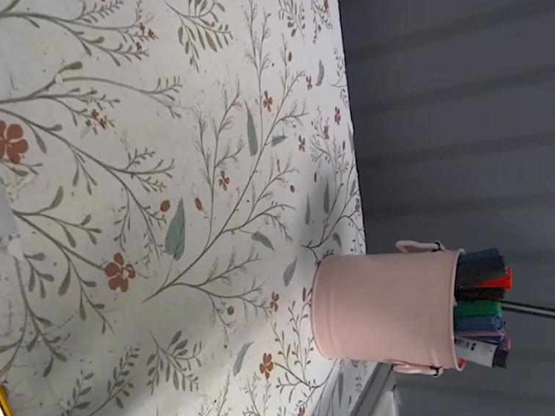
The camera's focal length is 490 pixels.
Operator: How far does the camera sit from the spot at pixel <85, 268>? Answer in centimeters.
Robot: 21.3 cm.
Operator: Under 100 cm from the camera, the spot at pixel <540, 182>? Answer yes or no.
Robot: Yes
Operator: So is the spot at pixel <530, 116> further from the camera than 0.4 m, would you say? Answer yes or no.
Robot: Yes
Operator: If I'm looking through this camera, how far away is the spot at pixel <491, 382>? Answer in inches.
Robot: Estimated at 24.3 in.
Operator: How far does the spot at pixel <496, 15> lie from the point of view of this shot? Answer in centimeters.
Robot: 53.6 cm.
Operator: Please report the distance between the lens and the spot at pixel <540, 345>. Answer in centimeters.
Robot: I'd say 58.4 cm.
